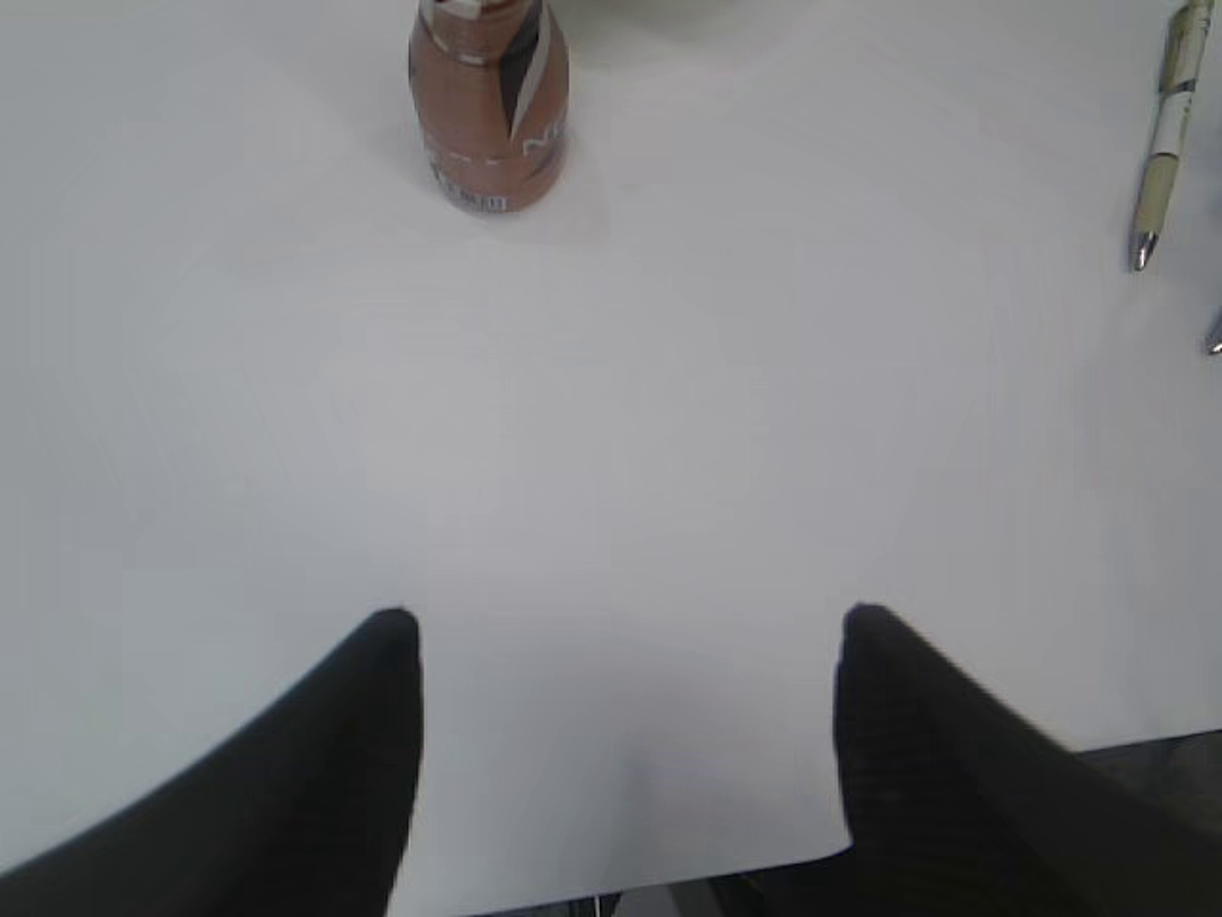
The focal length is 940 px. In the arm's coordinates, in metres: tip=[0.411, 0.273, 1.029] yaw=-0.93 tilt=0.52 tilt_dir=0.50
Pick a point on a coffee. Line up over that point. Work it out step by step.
Coffee: at (489, 96)
Going straight down, the gripper lands at: (567, 602)
Gap right in the picture: about -0.031 m
Gap up in the picture: about 0.168 m
Picture right, in the arm's axes = (cos(yaw), sin(yaw)) = (cos(-0.93), sin(-0.93)) = (0.598, -0.802)
Picture up, in the arm's axes = (-sin(yaw), cos(yaw)) = (0.802, 0.598)
Move = gap right * picture right + gap up * picture up = -0.031 * (0.598, -0.802) + 0.168 * (0.802, 0.598) = (0.116, 0.125) m
New position = tip + move = (0.411, 0.273) + (0.116, 0.125) = (0.527, 0.398) m
Distance to move = sqrt(0.116^2 + 0.125^2) = 0.171 m
Already lined up (within 0.02 m)? 0.171 >= 0.02, so no
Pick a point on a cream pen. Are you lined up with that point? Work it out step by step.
Cream pen: at (1159, 144)
Going straight down, the gripper lands at: (567, 602)
Gap right in the picture: about 0.266 m
Gap up in the picture: about 0.207 m
Picture right, in the arm's axes = (cos(yaw), sin(yaw)) = (cos(-0.93), sin(-0.93)) = (0.598, -0.802)
Picture up, in the arm's axes = (-sin(yaw), cos(yaw)) = (0.802, 0.598)
Move = gap right * picture right + gap up * picture up = 0.266 * (0.598, -0.802) + 0.207 * (0.802, 0.598) = (0.325, -0.090) m
New position = tip + move = (0.411, 0.273) + (0.325, -0.090) = (0.736, 0.183) m
Distance to move = sqrt(0.325^2 + (-0.090)^2) = 0.337 m
Lined up (within 0.02 m)? 0.337 >= 0.02, so no
